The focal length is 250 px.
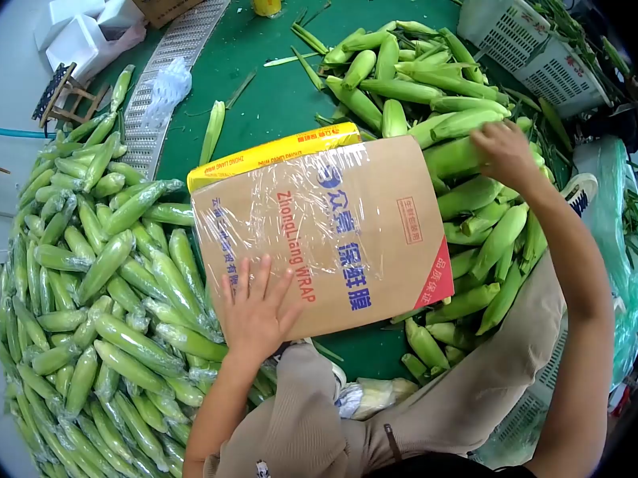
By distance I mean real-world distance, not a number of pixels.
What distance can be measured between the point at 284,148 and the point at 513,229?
21.91 inches

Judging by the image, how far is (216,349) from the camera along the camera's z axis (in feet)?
1.552

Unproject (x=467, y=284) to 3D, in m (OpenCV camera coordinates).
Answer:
(0.340, 0.102, 0.479)

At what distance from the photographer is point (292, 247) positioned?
15.67 inches

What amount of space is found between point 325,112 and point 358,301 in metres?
0.487

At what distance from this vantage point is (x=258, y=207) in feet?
1.300

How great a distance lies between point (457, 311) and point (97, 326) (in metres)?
0.841

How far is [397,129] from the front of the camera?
1.591 feet

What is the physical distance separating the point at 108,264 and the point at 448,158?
75.5 centimetres

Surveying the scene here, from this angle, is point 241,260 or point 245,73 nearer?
point 241,260

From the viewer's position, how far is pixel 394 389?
51.4 cm

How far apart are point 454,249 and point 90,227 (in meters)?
0.942

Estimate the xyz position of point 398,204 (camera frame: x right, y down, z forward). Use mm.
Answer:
(133, -57, 394)

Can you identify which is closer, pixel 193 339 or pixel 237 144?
pixel 193 339

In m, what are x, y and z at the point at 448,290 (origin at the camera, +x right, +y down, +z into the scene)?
(0.235, 0.091, 0.391)

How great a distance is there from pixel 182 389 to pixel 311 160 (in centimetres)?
58.1

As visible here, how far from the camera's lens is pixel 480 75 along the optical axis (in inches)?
19.46

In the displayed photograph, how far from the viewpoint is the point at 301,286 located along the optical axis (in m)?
0.397

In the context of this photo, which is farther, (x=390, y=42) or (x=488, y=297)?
(x=390, y=42)

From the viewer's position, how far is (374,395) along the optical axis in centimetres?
49.2

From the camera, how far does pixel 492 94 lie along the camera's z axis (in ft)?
1.568

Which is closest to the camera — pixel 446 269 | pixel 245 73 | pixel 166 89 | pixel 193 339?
pixel 446 269

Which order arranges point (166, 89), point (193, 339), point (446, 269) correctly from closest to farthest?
point (446, 269) < point (193, 339) < point (166, 89)
